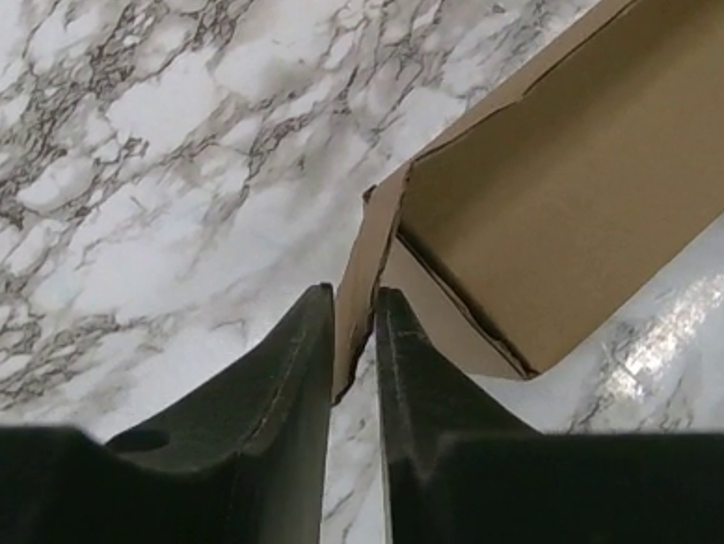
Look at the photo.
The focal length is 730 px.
Pixel <309, 239> vs pixel <440, 390>, which is nearer the lens? Answer in JSON.
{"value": "pixel <440, 390>"}

So how far away from us is pixel <13, 53> in this picture? Use mm. Answer in JSON.
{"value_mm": 378}

Farther one, pixel <674, 159> or pixel <92, 107>? Answer in JSON.
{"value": "pixel <92, 107>"}

Work out how far pixel <296, 73> is from pixel <410, 317>. Use mm. Answer in JSON.
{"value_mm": 276}

Out of pixel <410, 317> and pixel <296, 73>, which one is the farther away? Answer in JSON.
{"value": "pixel <296, 73>"}

